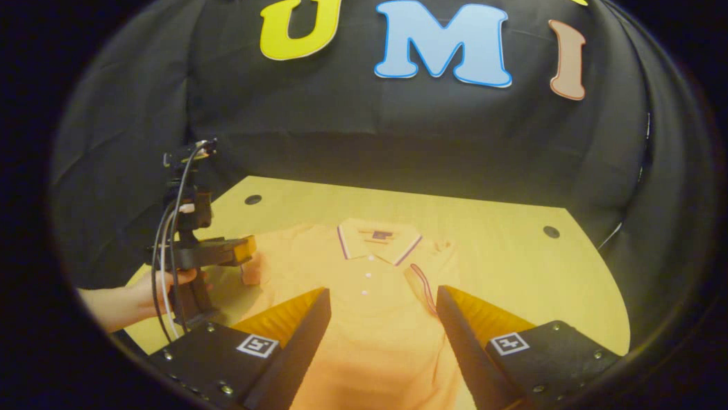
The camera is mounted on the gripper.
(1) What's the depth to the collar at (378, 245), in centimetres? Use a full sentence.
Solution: The depth of the collar at (378, 245) is 44.5 cm.
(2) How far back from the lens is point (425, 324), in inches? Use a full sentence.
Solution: Point (425, 324) sits 11.5 in from the camera.
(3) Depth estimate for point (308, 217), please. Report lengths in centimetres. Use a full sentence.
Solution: From where the picture was taken, point (308, 217) is about 53.7 cm away.
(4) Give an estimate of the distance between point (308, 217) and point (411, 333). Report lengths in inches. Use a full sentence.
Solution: From point (308, 217) to point (411, 333) it is 14.9 in.
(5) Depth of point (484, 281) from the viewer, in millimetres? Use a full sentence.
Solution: Point (484, 281) is at a depth of 351 mm.
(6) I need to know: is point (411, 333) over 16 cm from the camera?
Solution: Yes
